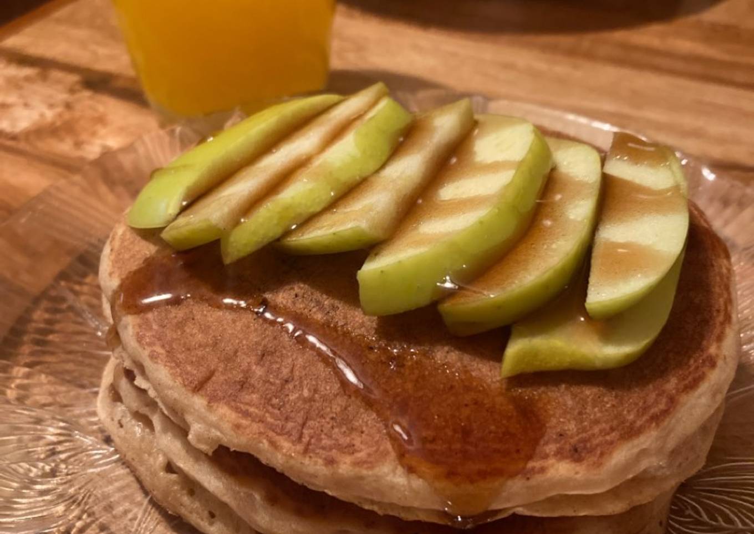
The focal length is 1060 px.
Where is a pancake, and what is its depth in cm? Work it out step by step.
Location: (421, 391)
Opposite edges: (123, 341), (711, 414)
Size in the image = √((711 − 123)² + (414 − 341)²) = 593 px
Actual size ≈ 12.1 cm
Distance from the camera = focal length × actual size ÷ size in the image = 1060 × 12.1 ÷ 593 = 21.6 cm
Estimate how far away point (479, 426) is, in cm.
20.7
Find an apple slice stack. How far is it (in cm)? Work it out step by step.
Location: (448, 219)
Opposite edges: (158, 170), (678, 268)
Size in the image = √((678 − 158)² + (268 − 170)²) = 529 px
Actual size ≈ 11.5 cm
Distance from the camera = focal length × actual size ÷ size in the image = 1060 × 11.5 ÷ 529 = 23.0 cm
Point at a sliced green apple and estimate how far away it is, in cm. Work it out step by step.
Location: (265, 173)
Opposite edges: (171, 243), (383, 85)
Size in the image = √((383 − 171)² + (243 − 85)²) = 264 px
Actual size ≈ 6.1 cm
Distance from the camera = focal length × actual size ÷ size in the image = 1060 × 6.1 ÷ 264 = 24.5 cm
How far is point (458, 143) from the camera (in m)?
0.26
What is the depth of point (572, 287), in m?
0.22
